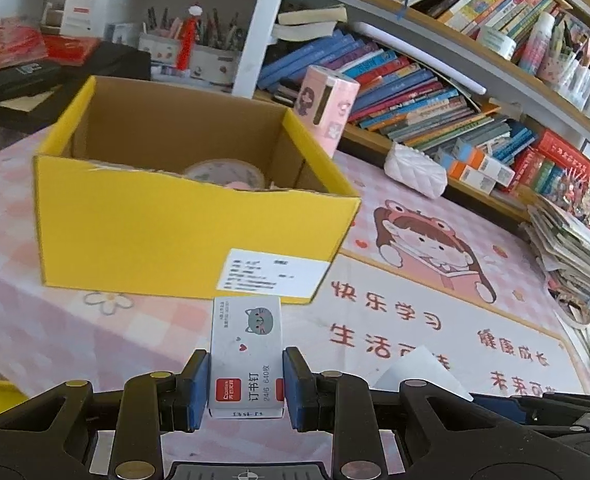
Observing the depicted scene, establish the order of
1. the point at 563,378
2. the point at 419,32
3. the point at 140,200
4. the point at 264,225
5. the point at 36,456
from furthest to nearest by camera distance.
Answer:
1. the point at 419,32
2. the point at 563,378
3. the point at 264,225
4. the point at 140,200
5. the point at 36,456

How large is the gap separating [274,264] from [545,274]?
0.64 m

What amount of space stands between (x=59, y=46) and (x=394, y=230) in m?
0.76

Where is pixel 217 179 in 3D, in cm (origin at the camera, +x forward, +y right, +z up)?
(40.1, -8.1, 6.5)

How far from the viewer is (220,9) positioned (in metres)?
0.90

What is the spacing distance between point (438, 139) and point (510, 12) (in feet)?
1.16

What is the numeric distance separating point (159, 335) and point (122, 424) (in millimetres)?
216

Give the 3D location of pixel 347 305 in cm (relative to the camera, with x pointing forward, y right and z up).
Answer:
(37.9, 5.3, -6.4)

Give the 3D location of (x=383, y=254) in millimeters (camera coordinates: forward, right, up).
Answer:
(488, 113, -17)

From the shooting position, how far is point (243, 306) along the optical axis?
0.525 feet

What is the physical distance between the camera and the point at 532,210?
0.79 metres

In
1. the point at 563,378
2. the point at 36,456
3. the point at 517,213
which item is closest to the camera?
the point at 36,456

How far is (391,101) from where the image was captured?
786 millimetres

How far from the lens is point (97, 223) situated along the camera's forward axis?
9.54 inches

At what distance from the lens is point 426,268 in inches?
19.72

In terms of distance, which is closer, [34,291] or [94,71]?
[34,291]

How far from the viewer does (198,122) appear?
43.0 centimetres

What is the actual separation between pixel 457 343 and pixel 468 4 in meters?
0.69

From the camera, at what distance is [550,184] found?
2.660 ft

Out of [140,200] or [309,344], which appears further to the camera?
[309,344]

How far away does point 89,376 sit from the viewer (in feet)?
0.96

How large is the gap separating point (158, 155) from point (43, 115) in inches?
9.86

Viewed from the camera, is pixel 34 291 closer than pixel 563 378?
Yes
